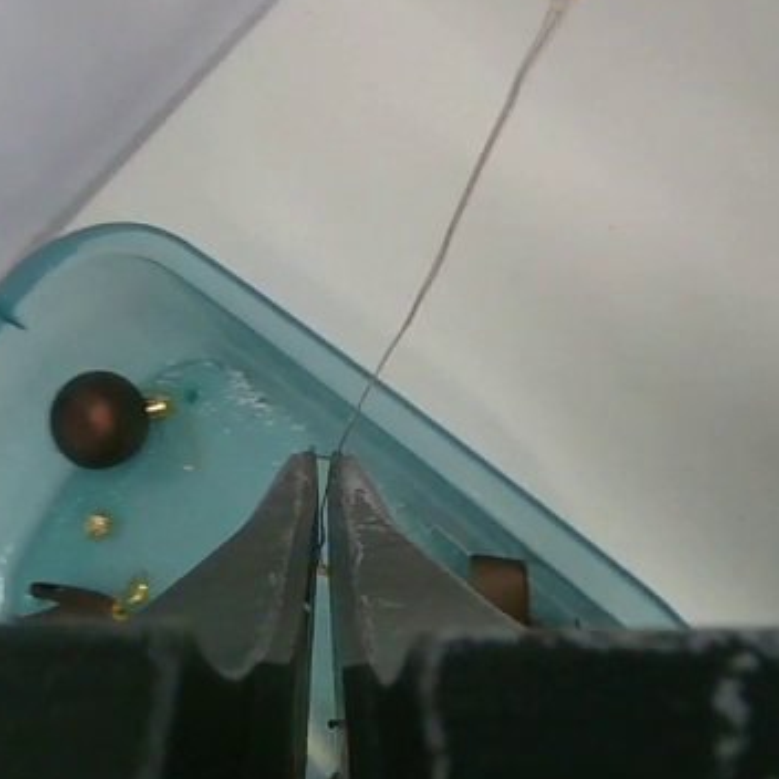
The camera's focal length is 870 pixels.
Would the dark brown ball seen at (96, 410) remain out ahead of the end effector after it moves 320 mm forward?
no
Which side of the fingers is the dark brown ball seen at (96, 410) on, and how far over?
left 109 mm
